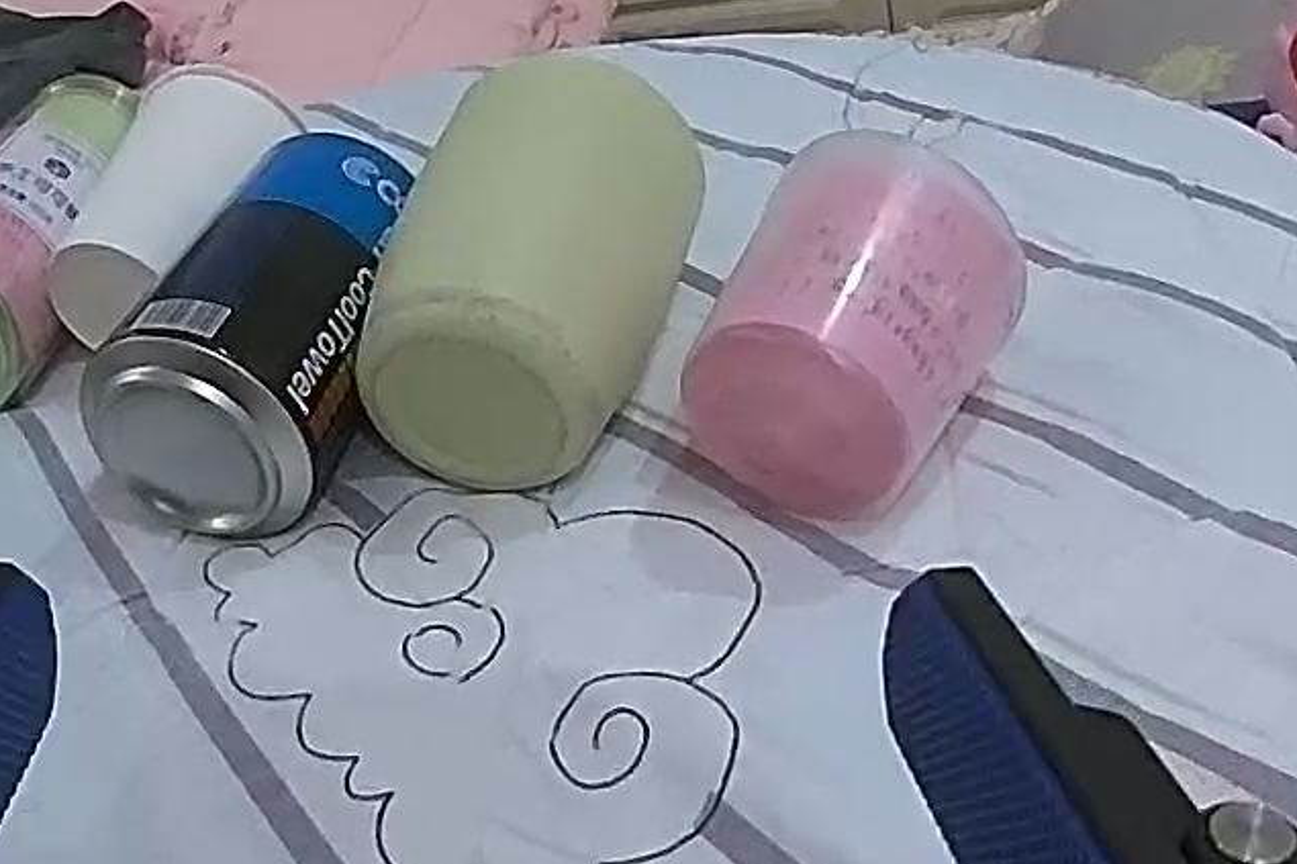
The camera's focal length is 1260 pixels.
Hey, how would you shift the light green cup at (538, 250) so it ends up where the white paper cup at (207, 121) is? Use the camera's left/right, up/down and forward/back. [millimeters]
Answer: left by 103 millimeters; up by 44 millimeters; forward by 123 millimeters
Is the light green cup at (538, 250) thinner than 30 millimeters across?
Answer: no
